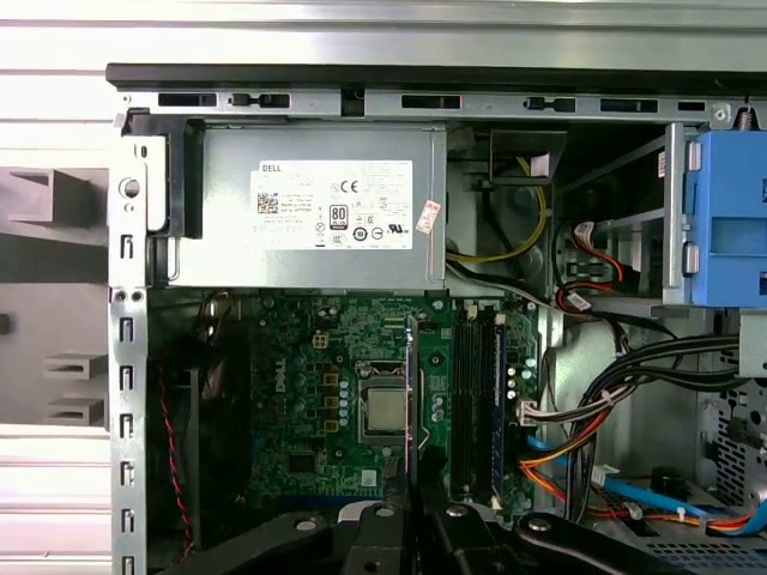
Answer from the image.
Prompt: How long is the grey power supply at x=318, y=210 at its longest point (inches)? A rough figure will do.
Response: 5in

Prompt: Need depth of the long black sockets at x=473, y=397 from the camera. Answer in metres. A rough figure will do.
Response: 0.37m

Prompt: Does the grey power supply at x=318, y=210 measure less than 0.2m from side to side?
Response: yes

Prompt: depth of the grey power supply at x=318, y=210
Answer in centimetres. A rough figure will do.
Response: 23cm

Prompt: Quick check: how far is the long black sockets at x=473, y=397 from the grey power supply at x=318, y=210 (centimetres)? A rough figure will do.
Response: 21cm

